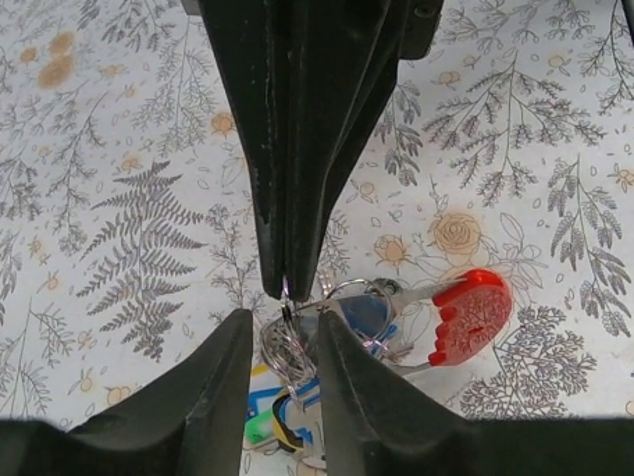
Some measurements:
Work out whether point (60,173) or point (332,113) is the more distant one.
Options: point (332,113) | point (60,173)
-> point (60,173)
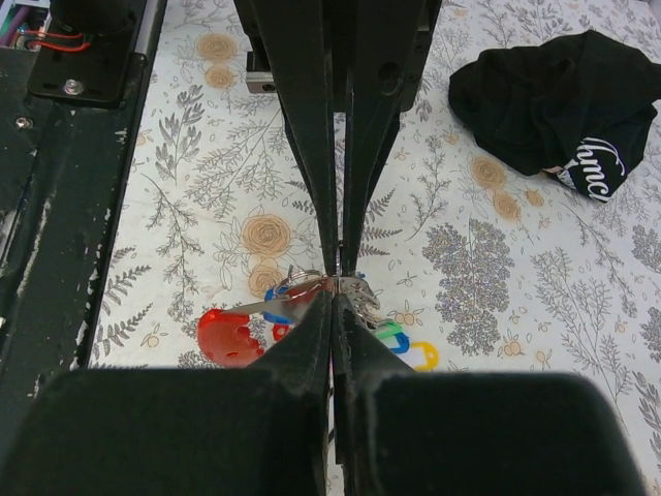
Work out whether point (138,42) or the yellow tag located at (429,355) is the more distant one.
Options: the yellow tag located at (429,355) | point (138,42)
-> point (138,42)
